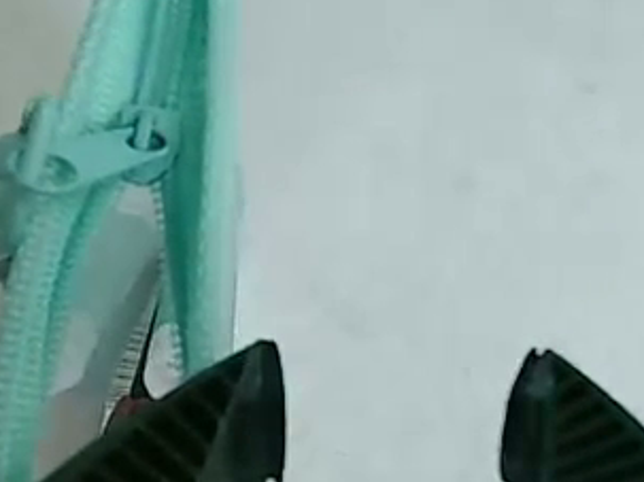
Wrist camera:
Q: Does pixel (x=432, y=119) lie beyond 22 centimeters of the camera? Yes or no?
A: yes
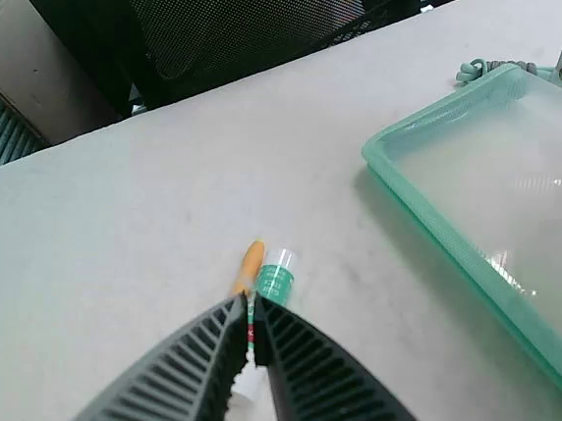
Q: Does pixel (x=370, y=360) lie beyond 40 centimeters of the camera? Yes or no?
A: no
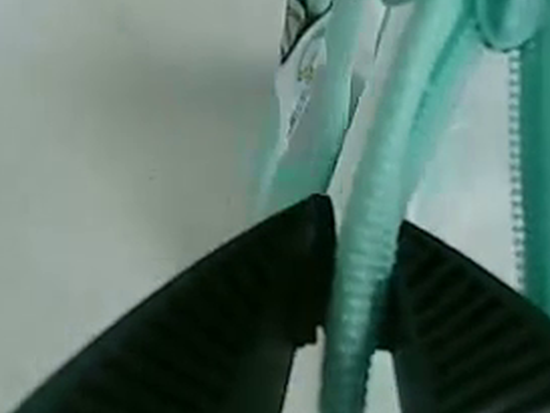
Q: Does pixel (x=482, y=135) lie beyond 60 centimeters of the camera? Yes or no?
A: no
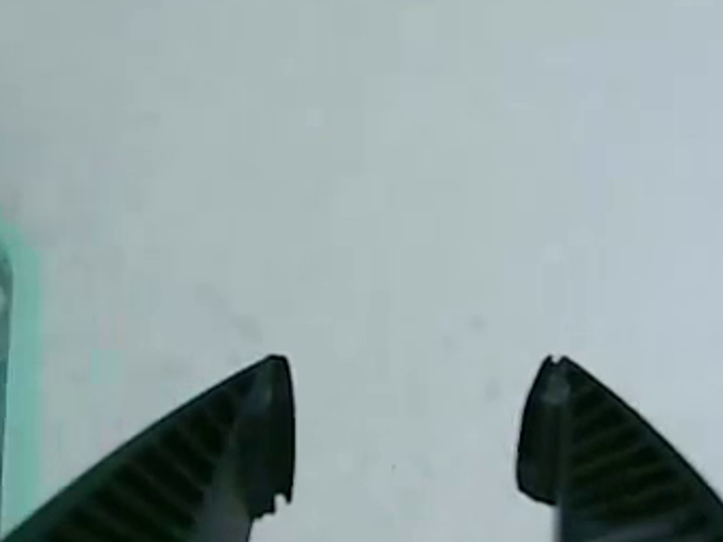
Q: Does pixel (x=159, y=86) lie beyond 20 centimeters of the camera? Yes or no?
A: yes
